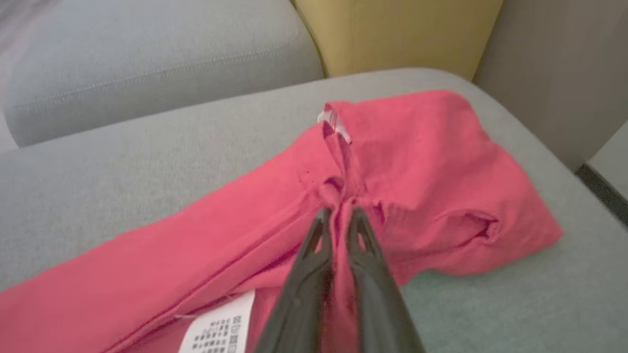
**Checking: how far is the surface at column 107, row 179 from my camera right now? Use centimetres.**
26.0

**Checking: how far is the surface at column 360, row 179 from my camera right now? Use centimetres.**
16.9

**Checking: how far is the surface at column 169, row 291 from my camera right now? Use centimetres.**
15.8

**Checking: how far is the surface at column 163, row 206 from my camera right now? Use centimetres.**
23.3

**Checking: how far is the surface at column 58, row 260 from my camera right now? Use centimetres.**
21.0

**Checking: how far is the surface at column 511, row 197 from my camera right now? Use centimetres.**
17.0

